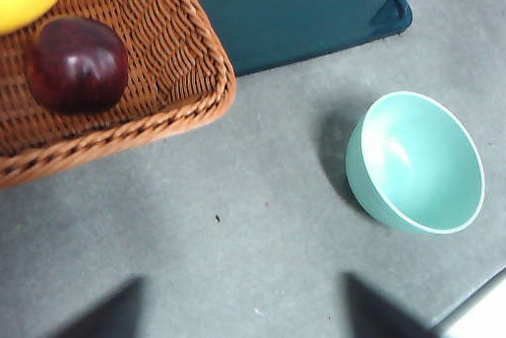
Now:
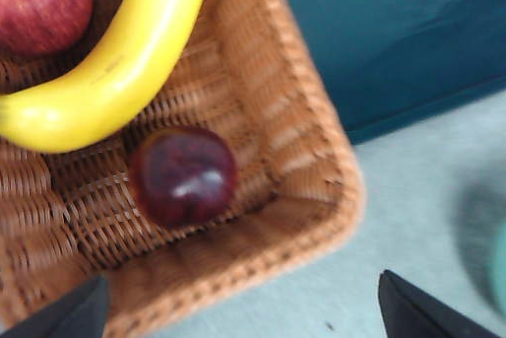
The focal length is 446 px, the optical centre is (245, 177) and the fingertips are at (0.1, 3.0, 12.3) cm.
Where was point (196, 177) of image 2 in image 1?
[89, 48]
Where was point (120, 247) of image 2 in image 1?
[17, 139]
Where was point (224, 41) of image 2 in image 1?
out of view
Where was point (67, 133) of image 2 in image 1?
out of view
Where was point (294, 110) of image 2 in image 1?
[175, 21]
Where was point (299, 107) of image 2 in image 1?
[179, 16]
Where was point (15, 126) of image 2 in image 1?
out of view
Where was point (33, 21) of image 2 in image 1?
out of view
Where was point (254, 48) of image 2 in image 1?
out of view
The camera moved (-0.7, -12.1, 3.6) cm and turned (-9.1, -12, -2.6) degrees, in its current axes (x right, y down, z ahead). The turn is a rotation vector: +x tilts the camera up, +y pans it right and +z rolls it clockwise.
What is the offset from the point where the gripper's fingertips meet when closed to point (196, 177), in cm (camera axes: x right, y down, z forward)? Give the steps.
In image 1: (89, 48)
Lens distortion: small
Corrected for the turn = (89, 48) rotated by (9.1, 12, 2.6) degrees = (190, -30)
Parallax in y = -30 − 177 = -207 px
Pixels from centre = -30 − 177 = -207 px
Depth = (focal length × move down − pixels from centre × move ahead) ÷ parallax = (446 × (-12.1) − (-207) × 3.6) ÷ (-207) = (-5396.6 − (-745.2)) ÷ (-207) = -4651.4 ÷ (-207) = 22.5 cm
Right of the camera = (x − centre x) × depth ÷ focal length = (196 − 245) × 22.5 ÷ 446 = -2.5 cm
Down from the camera = (y − centre y) × depth ÷ focal length = (177 − 177) × 22.5 ÷ 446 = 0.0 cm
From the fingertips = (right, down, depth) − fingertips = (-2.5, 0.0, 22.5) − (0.1, 3.0, 12.3) = (-2.6, -3.0, 10.2) cm
Between the fingers? no
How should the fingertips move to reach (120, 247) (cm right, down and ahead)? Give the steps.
In image 1: (17, 139)
Lens distortion: small
Corrected for the turn = (17, 139) rotated by (9.1, 12, 2.6) degrees = (124, 64)
Parallax in y = 64 − 247 = -183 px
Pixels from centre = 64 − 177 = -113 px
Depth = (focal length × move down − pixels from centre × move ahead) ÷ parallax = (446 × (-12.1) − (-113) × 3.6) ÷ (-183) = (-5396.6 − (-406.8)) ÷ (-183) = -4989.8 ÷ (-183) = 27.3 cm
Right of the camera = (x − centre x) × depth ÷ focal length = (120 − 245) × 27.3 ÷ 446 = -7.7 cm
Down from the camera = (y − centre y) × depth ÷ focal length = (247 − 177) × 27.3 ÷ 446 = 4.3 cm
From the fingertips = (right, down, depth) − fingertips = (-7.7, 4.3, 27.3) − (0.1, 3.0, 12.3) = (-7.8, 1.3, 15.0) cm
Between the fingers? no
